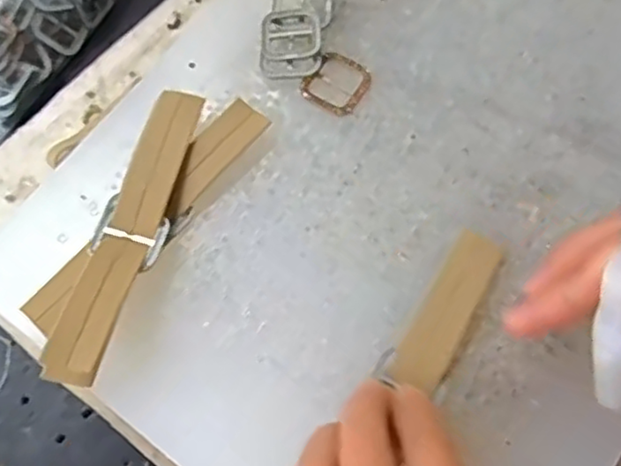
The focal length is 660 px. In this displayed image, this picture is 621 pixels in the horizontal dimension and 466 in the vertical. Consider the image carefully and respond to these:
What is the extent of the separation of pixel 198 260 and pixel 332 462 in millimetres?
108

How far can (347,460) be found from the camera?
209 millimetres

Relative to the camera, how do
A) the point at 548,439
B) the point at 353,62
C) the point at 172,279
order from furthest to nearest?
the point at 353,62
the point at 172,279
the point at 548,439

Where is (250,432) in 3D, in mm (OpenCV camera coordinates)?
(-23, 77, 255)

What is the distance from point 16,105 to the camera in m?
0.355

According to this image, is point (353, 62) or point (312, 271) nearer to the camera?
point (312, 271)

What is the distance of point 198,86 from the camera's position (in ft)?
1.020

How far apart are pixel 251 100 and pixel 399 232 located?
93 millimetres

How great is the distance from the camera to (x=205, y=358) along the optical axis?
0.872 ft

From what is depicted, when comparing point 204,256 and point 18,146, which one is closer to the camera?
point 204,256

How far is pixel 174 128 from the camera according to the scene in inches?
11.39

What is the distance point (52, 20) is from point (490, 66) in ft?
0.769

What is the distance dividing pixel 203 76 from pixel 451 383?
0.178m

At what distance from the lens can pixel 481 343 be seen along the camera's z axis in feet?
0.871

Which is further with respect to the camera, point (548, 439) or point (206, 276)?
point (206, 276)

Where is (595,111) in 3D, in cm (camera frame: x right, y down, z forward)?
(12.9, -5.5, 29.9)

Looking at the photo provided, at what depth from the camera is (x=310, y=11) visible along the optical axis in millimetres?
317

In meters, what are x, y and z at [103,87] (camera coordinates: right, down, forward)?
(-0.105, -0.074, 0.336)

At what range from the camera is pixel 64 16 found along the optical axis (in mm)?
366

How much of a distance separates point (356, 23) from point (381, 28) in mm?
12

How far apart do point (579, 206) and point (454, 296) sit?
69 millimetres

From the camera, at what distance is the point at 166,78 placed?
313 millimetres

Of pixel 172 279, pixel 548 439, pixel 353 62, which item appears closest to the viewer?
pixel 548 439
